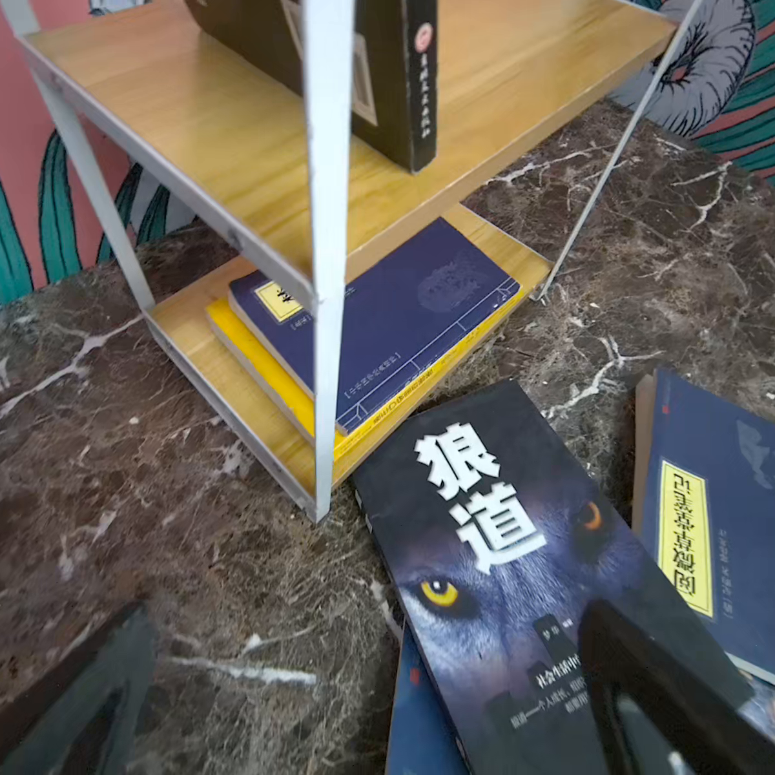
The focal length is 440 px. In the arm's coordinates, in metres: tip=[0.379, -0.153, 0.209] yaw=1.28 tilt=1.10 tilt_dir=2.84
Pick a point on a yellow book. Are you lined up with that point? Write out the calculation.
Yellow book: pixel (238, 336)
Where the gripper would land if lowered vertically: (350, 682)
Offset right in the picture: about -0.082 m
Offset up in the picture: about 0.190 m
Picture right, in the arm's axes = (cos(yaw), sin(yaw)) = (cos(1.28), sin(1.28)) = (0.287, 0.958)
Picture up, in the arm's axes = (-sin(yaw), cos(yaw)) = (-0.958, 0.287)
Move = offset right * picture right + offset up * picture up = -0.082 * (0.287, 0.958) + 0.190 * (-0.958, 0.287) = (-0.206, -0.024) m
New position = tip + move = (0.379, -0.153) + (-0.206, -0.024) = (0.173, -0.177) m
Distance to move = sqrt((-0.206)^2 + (-0.024)^2) = 0.207 m
Lined up (within 0.02 m)? 0.207 >= 0.02, so no
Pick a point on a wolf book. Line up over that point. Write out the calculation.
Wolf book: pixel (513, 549)
Where the gripper would land if lowered vertically: (350, 682)
Offset right in the picture: about 0.099 m
Offset up in the picture: about 0.062 m
Picture right, in the arm's axes = (cos(yaw), sin(yaw)) = (cos(1.28), sin(1.28)) = (0.287, 0.958)
Picture up, in the arm's axes = (-sin(yaw), cos(yaw)) = (-0.958, 0.287)
Move = offset right * picture right + offset up * picture up = 0.099 * (0.287, 0.958) + 0.062 * (-0.958, 0.287) = (-0.031, 0.113) m
New position = tip + move = (0.379, -0.153) + (-0.031, 0.113) = (0.348, -0.040) m
Distance to move = sqrt((-0.031)^2 + 0.113^2) = 0.117 m
Lined up to begin with (within 0.02 m)? 0.117 >= 0.02, so no
